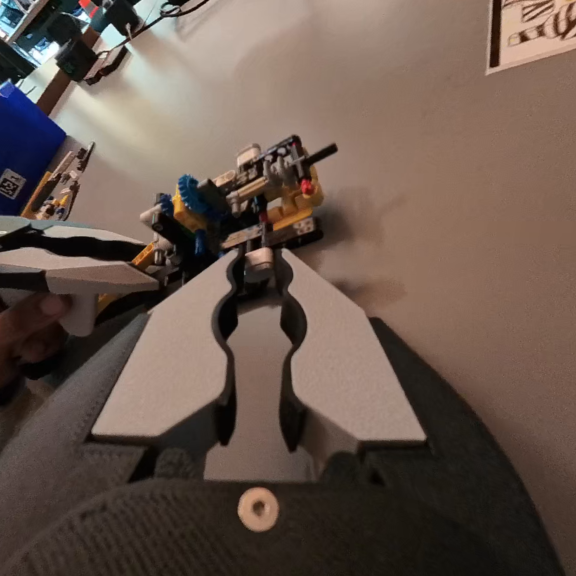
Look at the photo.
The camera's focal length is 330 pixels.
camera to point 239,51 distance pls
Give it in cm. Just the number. 34.1
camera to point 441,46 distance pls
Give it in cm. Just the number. 20.2
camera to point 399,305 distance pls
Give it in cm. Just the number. 15.2
